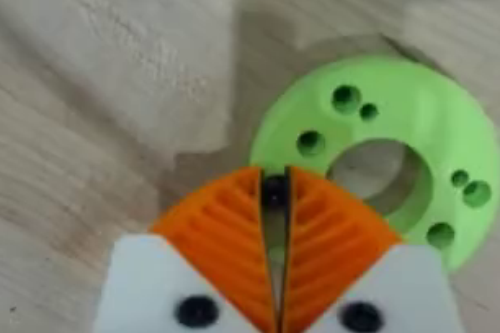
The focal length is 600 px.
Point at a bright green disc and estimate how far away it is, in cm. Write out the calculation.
Location: (455, 144)
Edges: (288, 86), (498, 201)
Apparent span = √((498 − 288)² + (201 − 86)²) = 239 px
True span ≈ 8.3 cm
Distance from the camera = focal length × true span / apparent span = 600 × 8.3 / 239 = 20.8 cm
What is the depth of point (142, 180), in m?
0.221
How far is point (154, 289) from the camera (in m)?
0.146
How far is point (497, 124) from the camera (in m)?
0.221
